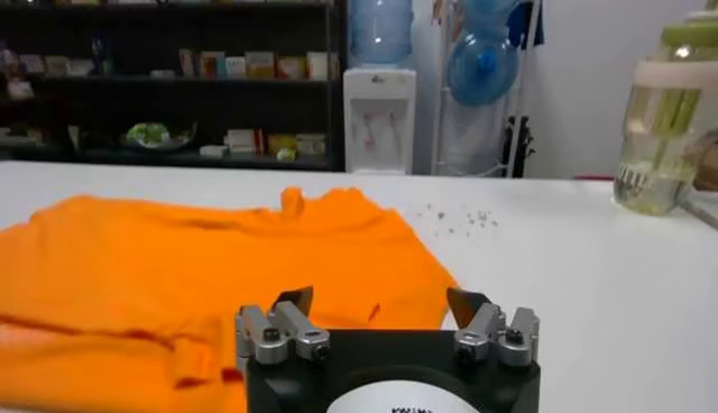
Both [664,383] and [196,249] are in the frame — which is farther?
[196,249]

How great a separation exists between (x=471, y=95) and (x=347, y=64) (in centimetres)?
63.8

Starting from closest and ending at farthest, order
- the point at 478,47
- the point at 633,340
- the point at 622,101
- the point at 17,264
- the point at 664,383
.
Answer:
the point at 664,383 < the point at 633,340 < the point at 17,264 < the point at 478,47 < the point at 622,101

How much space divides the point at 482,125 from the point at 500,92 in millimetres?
426

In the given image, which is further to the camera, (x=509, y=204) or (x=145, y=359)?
(x=509, y=204)

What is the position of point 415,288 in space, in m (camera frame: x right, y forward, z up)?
(0.050, 0.355, -0.075)

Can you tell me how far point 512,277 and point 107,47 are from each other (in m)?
2.147

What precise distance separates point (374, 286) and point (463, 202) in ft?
0.804

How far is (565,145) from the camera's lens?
1.820 m

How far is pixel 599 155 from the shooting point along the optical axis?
1819 mm

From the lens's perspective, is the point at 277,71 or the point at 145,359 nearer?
the point at 145,359

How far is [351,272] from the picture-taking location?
0.382 metres

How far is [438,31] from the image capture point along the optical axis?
1670 millimetres

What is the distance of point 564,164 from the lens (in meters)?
1.859

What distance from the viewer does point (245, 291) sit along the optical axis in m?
0.355

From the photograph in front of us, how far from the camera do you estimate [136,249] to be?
1.397 ft

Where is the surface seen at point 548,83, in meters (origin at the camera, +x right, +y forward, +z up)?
(0.861, 1.719, 0.590)

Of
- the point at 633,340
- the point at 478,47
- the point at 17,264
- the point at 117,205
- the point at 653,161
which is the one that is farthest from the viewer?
the point at 478,47

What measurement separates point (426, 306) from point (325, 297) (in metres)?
0.093

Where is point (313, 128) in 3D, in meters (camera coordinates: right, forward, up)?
(-0.259, 1.941, 0.428)

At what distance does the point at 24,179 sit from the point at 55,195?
13.4 centimetres

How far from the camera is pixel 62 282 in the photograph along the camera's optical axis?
0.370 meters

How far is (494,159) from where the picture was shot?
188.6 cm
